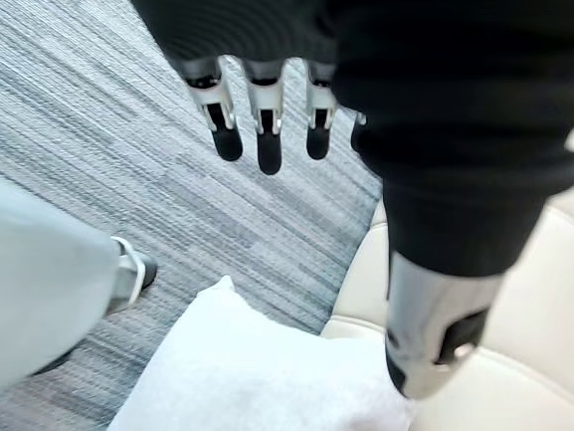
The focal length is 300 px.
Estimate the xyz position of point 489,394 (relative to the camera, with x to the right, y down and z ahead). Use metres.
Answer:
(0.183, 0.162, 0.264)

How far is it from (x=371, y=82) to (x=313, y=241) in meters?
0.595

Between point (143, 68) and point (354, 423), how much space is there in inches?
24.20

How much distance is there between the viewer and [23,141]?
460mm

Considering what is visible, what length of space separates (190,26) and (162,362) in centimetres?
41.1

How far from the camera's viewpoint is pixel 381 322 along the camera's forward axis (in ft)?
1.350

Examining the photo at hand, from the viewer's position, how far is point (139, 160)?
525mm

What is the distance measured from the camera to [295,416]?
0.810 feet

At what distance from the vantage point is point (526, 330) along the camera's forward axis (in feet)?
0.927

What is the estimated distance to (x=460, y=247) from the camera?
6.2 cm

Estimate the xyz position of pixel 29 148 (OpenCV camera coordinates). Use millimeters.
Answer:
(-374, -97, 462)

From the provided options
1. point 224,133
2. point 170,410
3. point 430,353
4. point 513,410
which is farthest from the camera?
point 170,410

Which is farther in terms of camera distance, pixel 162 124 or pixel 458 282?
pixel 162 124

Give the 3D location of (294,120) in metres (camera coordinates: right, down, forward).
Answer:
(0.019, -0.212, 0.680)

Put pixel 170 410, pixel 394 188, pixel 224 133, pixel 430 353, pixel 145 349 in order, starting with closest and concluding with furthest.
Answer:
pixel 394 188, pixel 430 353, pixel 224 133, pixel 170 410, pixel 145 349

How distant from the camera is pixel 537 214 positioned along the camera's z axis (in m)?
0.059

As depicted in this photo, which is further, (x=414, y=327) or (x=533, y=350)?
(x=533, y=350)

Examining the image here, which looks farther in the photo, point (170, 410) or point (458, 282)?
point (170, 410)

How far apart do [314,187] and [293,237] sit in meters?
0.125

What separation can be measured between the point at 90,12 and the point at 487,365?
758 mm

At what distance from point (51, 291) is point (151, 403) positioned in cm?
20.9

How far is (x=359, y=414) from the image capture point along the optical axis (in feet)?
0.761

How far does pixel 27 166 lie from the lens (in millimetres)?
457
